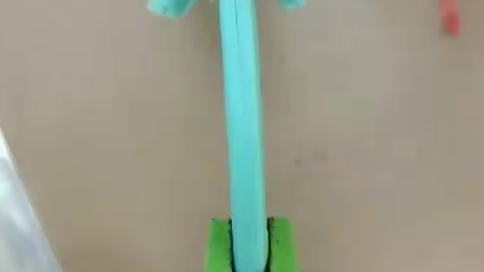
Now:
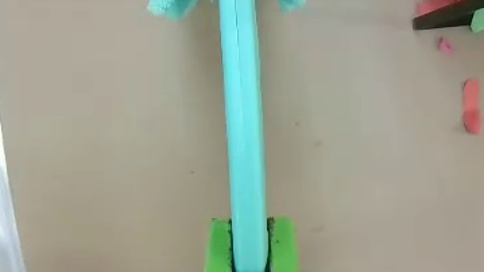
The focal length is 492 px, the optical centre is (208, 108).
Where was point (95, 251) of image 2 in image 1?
[114, 220]
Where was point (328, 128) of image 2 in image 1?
[313, 56]
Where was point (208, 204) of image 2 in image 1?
[212, 152]
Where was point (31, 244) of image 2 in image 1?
[53, 228]
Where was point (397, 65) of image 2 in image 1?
out of view
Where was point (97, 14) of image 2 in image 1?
out of view
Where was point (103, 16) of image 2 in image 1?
out of view
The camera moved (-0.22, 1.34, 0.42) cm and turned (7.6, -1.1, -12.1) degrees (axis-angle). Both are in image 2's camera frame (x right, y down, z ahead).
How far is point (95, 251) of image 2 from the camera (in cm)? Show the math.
Same point in image 1: (114, 220)
Lens distortion: too large to triangulate
Estimated depth: about 45.4 cm
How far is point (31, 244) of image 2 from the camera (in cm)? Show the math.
Same point in image 1: (53, 228)
Lens distortion: too large to triangulate
Estimated depth: about 46.4 cm
